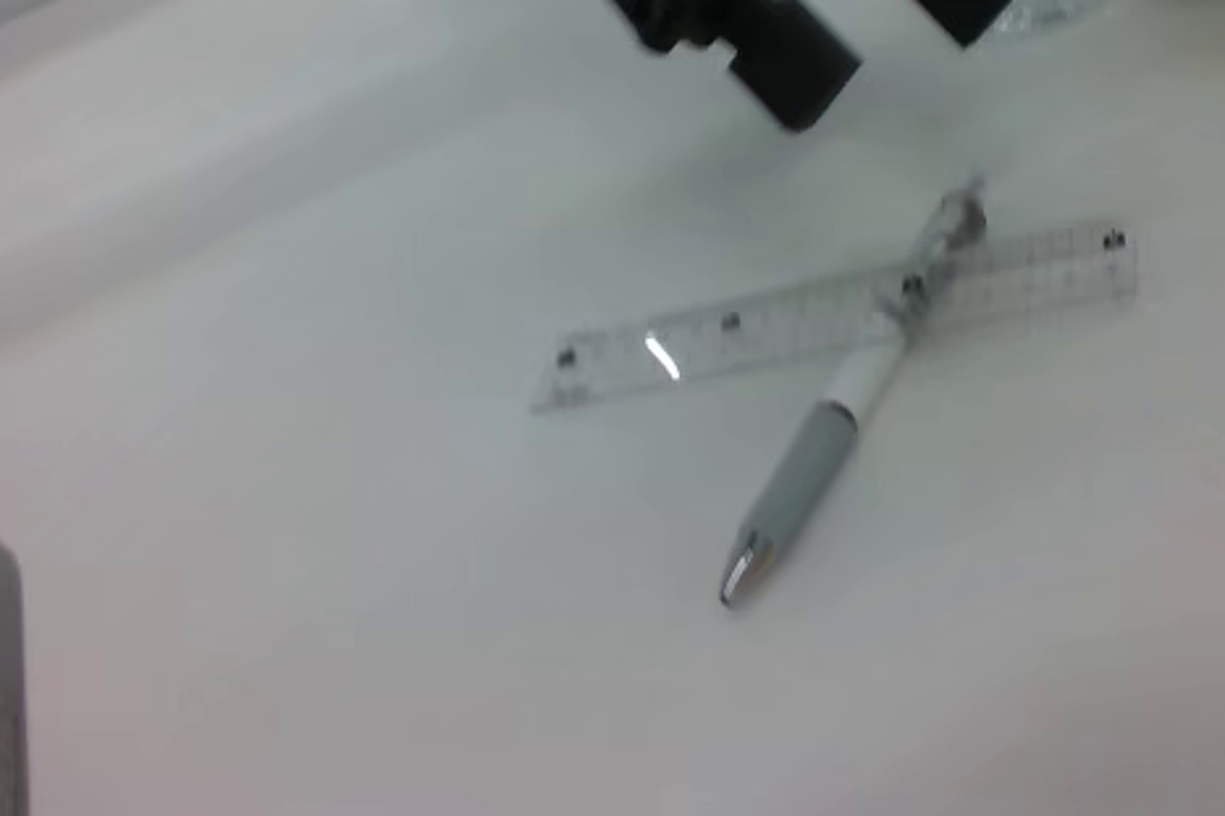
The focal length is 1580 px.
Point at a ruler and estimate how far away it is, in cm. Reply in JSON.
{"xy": [1084, 263], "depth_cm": 40.3}
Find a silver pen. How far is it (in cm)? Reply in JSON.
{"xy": [827, 436], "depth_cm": 37.1}
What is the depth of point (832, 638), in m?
0.333
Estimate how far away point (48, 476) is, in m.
0.470
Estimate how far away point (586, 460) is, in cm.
40.1
